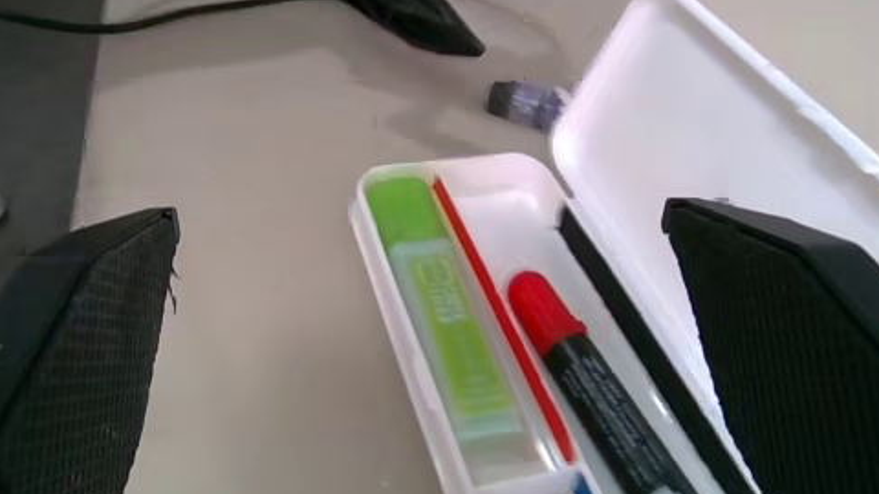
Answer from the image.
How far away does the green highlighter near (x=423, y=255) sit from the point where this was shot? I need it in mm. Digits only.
276
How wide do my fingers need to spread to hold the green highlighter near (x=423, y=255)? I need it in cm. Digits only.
2.1
